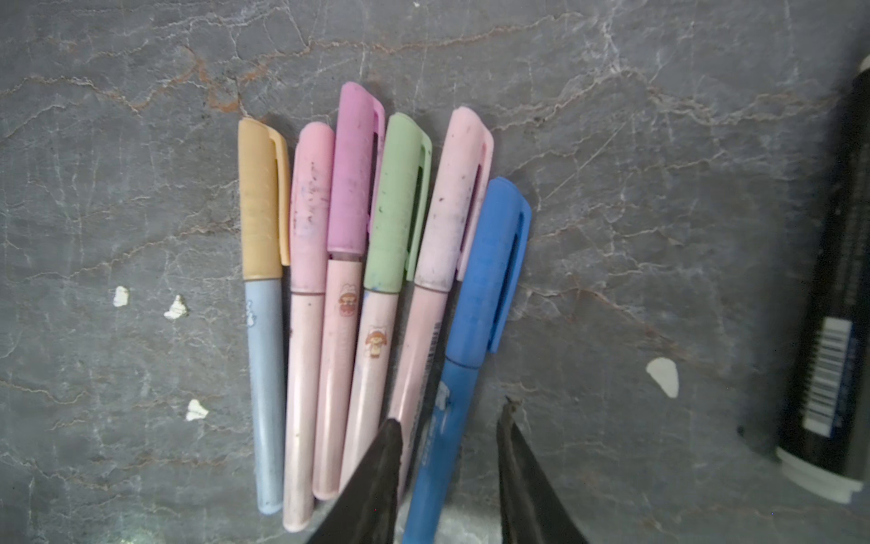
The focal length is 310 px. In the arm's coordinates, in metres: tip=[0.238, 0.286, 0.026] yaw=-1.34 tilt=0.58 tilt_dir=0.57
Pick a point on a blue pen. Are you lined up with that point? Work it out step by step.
Blue pen: pixel (470, 339)
Spot straight below the gripper: (446, 427)
Offset right in the image ≈ 0.007 m
Offset up in the image ≈ 0.027 m
Image right, in the arm's axes = (cos(yaw), sin(yaw)) = (cos(-1.34), sin(-1.34)) = (0.229, -0.973)
Image up, in the arm's axes = (-sin(yaw), cos(yaw)) = (0.973, 0.229)
Move = offset right × image right + offset up × image up = 0.007 × (0.229, -0.973) + 0.027 × (0.973, 0.229) = (0.028, -0.001) m
Goal = tip + move = (0.238, 0.286) + (0.028, -0.001) = (0.266, 0.285) m
Distance to move = √(0.028² + (-0.001)²) = 0.028 m
Lined up (within 0.02 m)? 0.028 ≥ 0.02, so no
